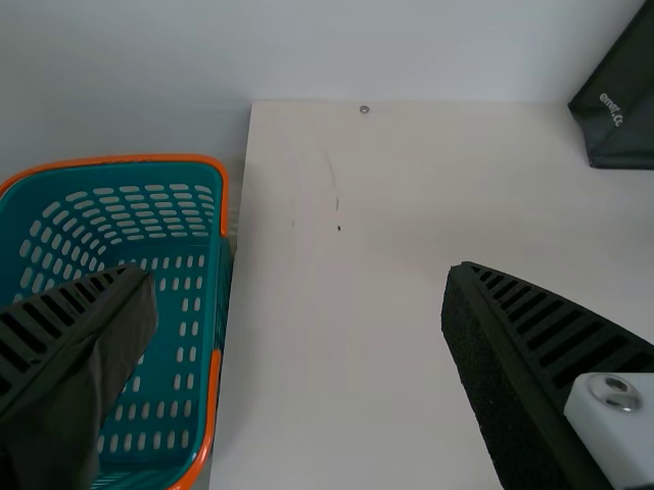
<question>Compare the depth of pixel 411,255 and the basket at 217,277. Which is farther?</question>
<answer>Pixel 411,255</answer>
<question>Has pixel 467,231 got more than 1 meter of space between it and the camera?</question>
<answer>No</answer>
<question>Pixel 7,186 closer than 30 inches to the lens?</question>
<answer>Yes</answer>
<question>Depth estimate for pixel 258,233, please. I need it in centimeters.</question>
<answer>Around 50.2 centimeters</answer>
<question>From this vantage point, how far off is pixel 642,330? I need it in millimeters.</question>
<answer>Around 447 millimeters</answer>
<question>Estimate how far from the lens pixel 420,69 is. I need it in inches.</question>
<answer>Around 22.1 inches</answer>
